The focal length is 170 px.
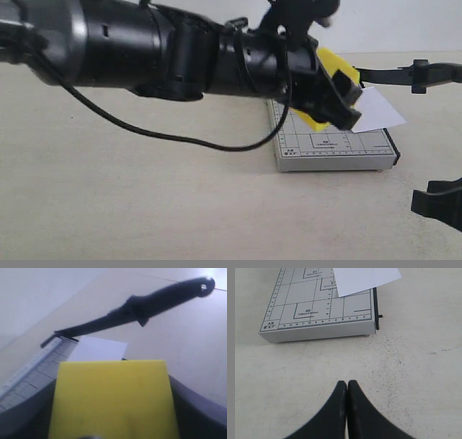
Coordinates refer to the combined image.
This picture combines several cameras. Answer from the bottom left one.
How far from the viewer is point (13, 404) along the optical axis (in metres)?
0.279

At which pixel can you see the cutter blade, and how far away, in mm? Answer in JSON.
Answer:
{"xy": [149, 305], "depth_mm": 214}

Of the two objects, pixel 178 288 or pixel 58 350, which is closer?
pixel 178 288

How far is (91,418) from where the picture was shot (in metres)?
0.062

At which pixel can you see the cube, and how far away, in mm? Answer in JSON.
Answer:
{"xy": [112, 399], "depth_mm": 89}

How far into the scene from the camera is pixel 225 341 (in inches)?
15.00

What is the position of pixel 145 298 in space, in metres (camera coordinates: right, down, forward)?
(0.040, -0.057, 0.216)

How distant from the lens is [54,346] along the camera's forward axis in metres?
0.359

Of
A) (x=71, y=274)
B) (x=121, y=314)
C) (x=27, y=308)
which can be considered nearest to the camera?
(x=121, y=314)

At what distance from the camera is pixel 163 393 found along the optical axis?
0.094 m

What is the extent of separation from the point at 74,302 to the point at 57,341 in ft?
0.682

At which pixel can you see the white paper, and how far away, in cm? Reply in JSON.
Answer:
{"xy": [101, 349], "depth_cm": 35.5}

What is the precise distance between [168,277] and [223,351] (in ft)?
1.068

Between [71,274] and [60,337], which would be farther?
[71,274]

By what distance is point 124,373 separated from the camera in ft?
0.325

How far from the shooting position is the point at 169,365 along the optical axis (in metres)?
0.351

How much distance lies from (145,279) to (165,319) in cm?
21.6

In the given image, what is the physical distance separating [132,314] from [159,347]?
0.169m

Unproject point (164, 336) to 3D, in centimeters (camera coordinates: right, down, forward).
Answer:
(12.0, -2.1, 40.5)

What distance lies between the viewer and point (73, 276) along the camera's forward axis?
547 mm
